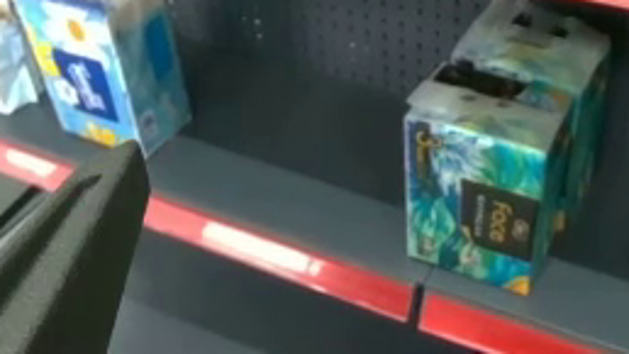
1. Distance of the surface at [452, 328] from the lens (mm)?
777 mm.
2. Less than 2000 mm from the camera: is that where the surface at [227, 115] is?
Yes.
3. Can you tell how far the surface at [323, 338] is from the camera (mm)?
1197 mm.
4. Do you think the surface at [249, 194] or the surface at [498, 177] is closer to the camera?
The surface at [498, 177].
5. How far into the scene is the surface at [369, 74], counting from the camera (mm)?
1017 mm.
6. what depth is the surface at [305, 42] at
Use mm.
1043 mm.
